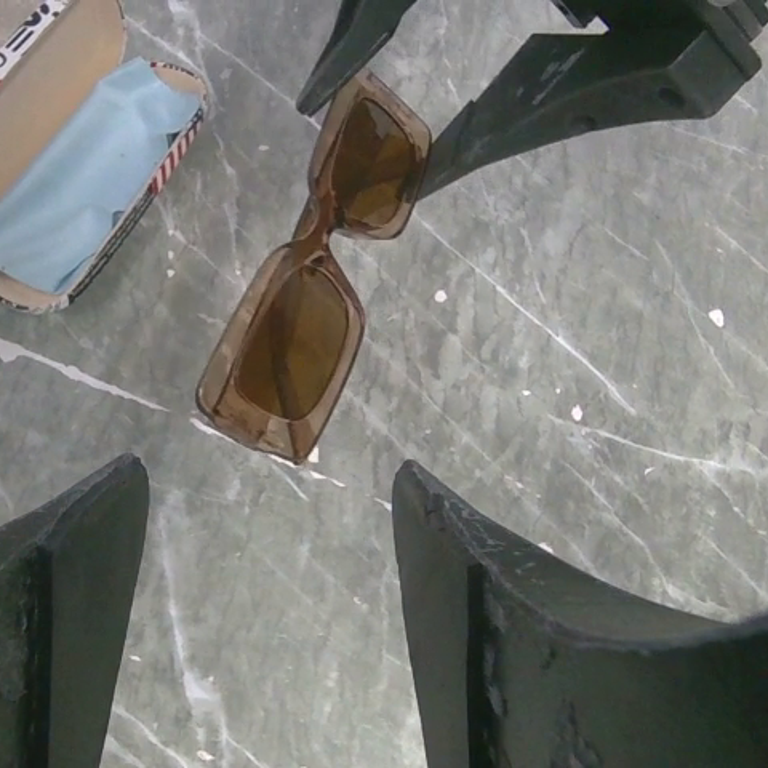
Q1. how far forward along the gripper's axis is the light-blue cloth at (50, 223) relative to the finger tips
A1. approx. 8.2 in

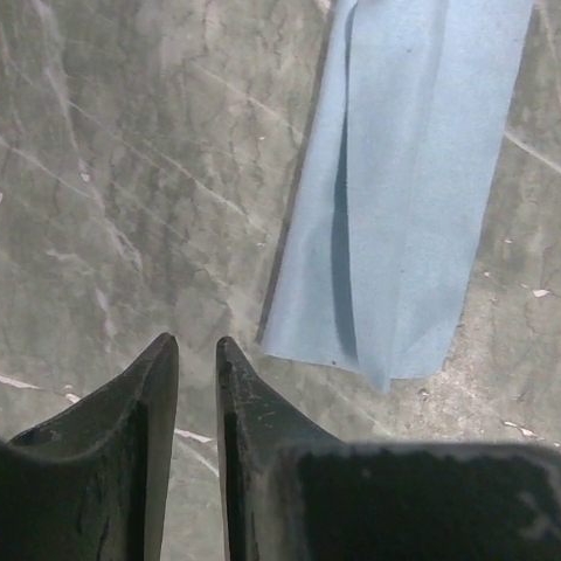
Q2. how far forward along the gripper's axis is the light-blue cloth at (422, 63) relative to the finger tips
A2. approx. 3.2 in

